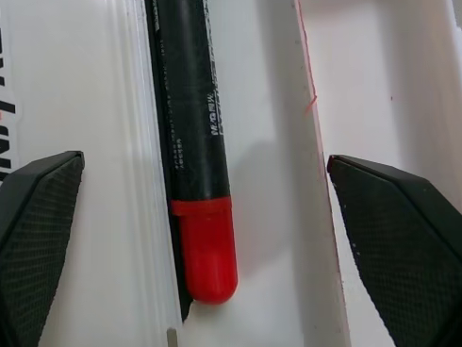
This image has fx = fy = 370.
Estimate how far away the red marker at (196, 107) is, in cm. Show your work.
Real span ≈ 1.9 cm
Opposite edges: (159, 112), (219, 105)
Apparent span = √((219 − 159)² + (112 − 105)²) = 60 px
Distance from the camera = focal length × real span ÷ apparent span = 370 × 1.9 ÷ 60 = 11.7 cm
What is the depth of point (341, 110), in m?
0.11
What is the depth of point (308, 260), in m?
0.11
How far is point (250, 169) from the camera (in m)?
0.12
